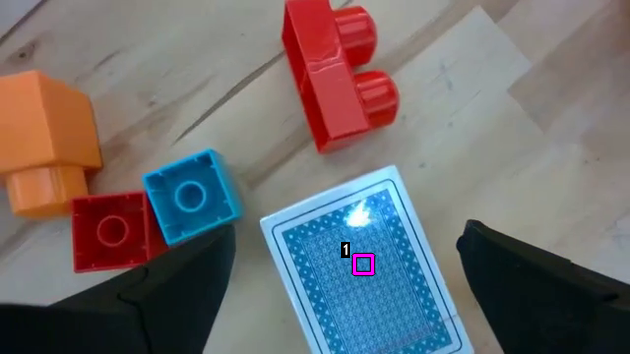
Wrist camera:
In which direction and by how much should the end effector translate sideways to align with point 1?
Roughly 1.0 centimetres to the right for point 1.
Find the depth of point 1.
It's 13.9 centimetres away.
